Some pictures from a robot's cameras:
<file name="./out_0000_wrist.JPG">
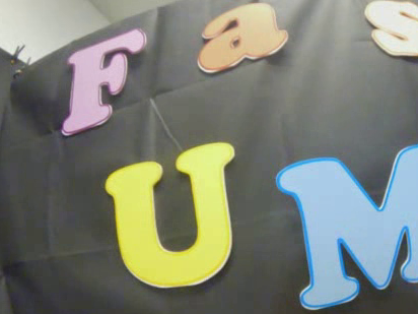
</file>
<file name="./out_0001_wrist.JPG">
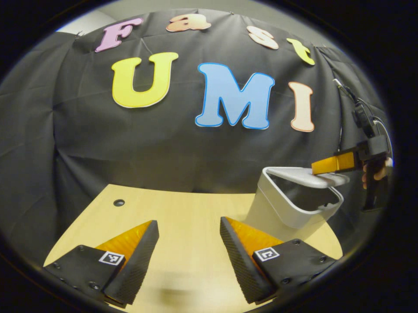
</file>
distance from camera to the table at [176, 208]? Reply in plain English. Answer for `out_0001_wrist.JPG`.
The camera sees the table at [176, 208] at a depth of 53.6 cm.

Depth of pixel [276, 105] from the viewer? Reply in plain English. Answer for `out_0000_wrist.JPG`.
The distance from the camera to pixel [276, 105] is 60.7 cm.

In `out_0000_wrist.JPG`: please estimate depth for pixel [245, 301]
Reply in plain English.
Along the camera's viewing axis, pixel [245, 301] is 53.1 cm out.

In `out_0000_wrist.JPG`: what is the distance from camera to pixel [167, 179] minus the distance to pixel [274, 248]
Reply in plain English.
The depth of pixel [167, 179] minus the depth of pixel [274, 248] comes out to 9.8 cm.

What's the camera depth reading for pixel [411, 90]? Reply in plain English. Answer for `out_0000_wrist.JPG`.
The estimated depth of pixel [411, 90] from the camera is 52.0 cm.

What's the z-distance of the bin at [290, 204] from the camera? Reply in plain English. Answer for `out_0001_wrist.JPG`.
Measured from the camera, the bin at [290, 204] is 21.8 cm away.

